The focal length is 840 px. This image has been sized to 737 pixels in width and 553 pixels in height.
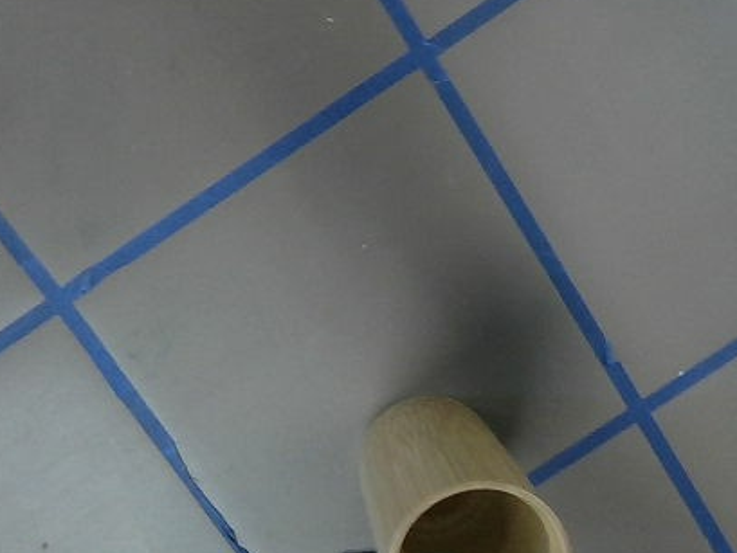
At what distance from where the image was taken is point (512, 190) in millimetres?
464

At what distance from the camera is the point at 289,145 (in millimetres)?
448

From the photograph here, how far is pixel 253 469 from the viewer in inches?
18.67

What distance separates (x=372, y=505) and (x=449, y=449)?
5.4 centimetres

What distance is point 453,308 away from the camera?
47.2 cm

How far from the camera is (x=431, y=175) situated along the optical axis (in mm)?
458

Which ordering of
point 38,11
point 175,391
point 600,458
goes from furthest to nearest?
point 600,458 → point 175,391 → point 38,11

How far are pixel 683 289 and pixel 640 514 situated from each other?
0.137 meters

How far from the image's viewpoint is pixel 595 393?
0.488 metres

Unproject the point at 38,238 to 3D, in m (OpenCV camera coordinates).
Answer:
(-0.176, -0.020, 0.442)

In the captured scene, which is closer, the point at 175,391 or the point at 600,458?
the point at 175,391

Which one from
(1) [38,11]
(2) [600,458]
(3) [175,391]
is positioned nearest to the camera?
(1) [38,11]

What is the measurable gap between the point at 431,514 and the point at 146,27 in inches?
11.95

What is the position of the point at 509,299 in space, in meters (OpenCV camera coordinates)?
(0.079, 0.013, 0.474)

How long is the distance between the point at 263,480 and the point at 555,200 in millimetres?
228

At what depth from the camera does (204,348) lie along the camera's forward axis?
0.461 m

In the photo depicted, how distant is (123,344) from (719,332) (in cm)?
33.8

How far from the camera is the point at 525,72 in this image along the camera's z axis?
0.455 metres

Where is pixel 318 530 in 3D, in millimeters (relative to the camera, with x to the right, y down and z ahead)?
(-29, 148, 484)

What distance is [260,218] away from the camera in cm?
45.3

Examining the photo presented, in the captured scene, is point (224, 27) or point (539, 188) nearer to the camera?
point (224, 27)

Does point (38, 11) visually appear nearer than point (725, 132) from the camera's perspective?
Yes

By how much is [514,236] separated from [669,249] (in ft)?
0.292
